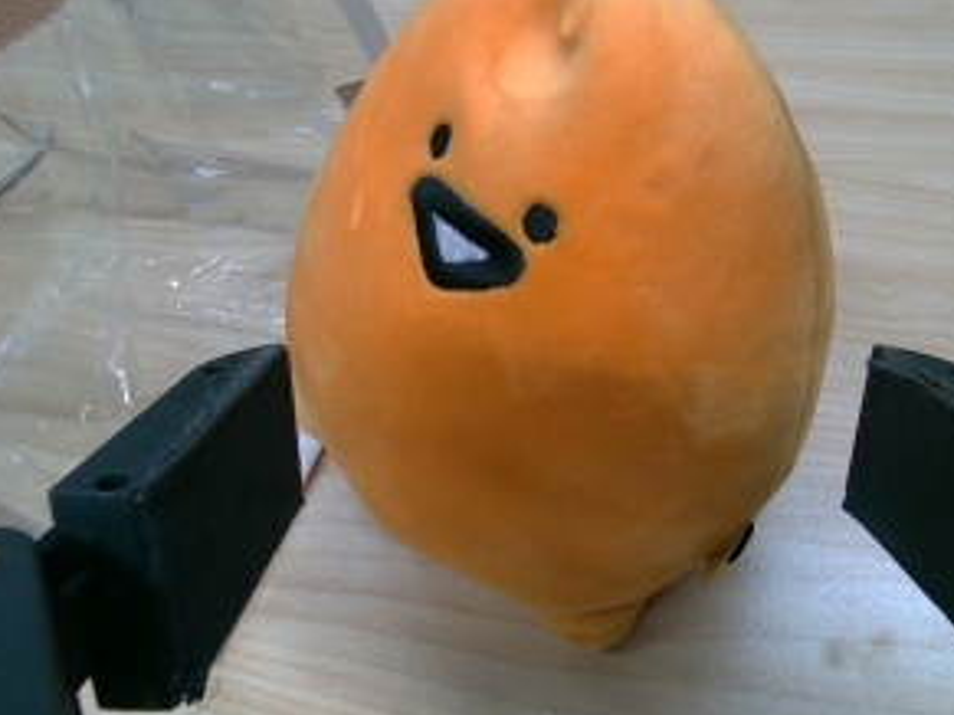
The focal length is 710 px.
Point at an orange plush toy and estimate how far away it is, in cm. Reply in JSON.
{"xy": [558, 316], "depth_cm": 11.2}
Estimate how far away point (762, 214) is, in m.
0.11
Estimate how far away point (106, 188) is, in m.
0.34
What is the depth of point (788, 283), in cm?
11.2
